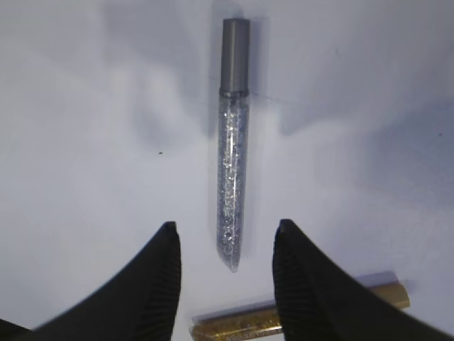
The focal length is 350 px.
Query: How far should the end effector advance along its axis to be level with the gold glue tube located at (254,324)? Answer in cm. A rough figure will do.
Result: 5
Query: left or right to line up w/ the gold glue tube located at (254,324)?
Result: right
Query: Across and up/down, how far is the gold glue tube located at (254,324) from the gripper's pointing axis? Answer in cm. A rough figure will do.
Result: right: 2, then down: 11
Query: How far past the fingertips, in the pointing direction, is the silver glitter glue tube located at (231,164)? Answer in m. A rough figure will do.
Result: 0.05
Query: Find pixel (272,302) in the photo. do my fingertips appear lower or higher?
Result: higher
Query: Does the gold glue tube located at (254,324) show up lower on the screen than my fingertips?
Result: yes
